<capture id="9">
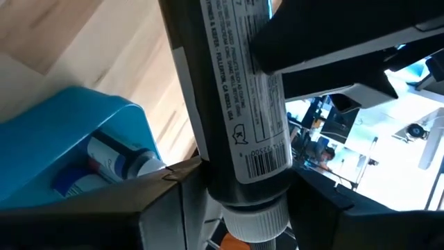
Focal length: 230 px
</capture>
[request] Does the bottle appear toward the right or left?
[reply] Left.
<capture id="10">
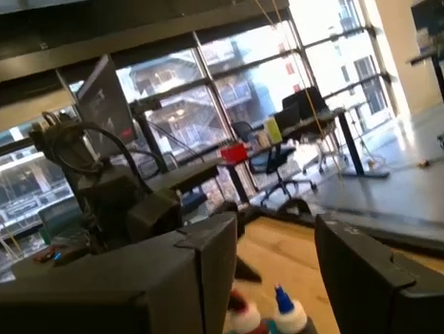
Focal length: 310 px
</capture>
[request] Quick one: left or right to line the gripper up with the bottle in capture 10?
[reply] Right.
